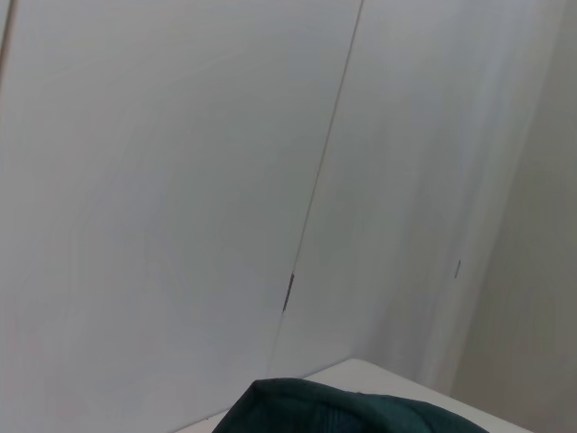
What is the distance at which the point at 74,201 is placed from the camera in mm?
371

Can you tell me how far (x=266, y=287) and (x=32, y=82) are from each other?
336 millimetres

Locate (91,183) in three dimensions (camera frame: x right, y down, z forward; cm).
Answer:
(-12.8, -2.2, 37.8)

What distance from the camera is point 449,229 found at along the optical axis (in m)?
1.158

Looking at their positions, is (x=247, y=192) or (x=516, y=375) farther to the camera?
(x=516, y=375)

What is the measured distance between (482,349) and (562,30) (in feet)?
2.893

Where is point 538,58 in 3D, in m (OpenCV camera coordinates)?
(0.600, -0.379, 1.421)

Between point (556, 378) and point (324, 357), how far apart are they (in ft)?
3.341

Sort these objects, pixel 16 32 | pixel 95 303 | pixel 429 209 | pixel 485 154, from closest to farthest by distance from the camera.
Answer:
pixel 16 32 < pixel 95 303 < pixel 429 209 < pixel 485 154

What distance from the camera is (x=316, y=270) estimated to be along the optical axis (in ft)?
2.281

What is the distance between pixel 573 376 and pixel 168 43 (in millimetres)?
1486

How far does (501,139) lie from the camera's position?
1.321 m

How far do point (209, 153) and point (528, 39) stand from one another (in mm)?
1053

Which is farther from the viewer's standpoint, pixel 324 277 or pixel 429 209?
pixel 429 209

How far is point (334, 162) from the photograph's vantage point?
0.657 m

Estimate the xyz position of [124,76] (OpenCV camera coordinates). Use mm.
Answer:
(-106, -91, 379)

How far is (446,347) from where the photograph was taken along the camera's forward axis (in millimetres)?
1433

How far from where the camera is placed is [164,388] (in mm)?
505

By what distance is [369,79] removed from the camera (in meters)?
0.674

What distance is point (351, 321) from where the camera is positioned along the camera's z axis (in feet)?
2.753

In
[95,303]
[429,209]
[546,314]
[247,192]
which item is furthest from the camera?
[546,314]

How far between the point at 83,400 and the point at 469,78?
81.2 cm

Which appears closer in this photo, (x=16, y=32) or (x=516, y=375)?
(x=16, y=32)
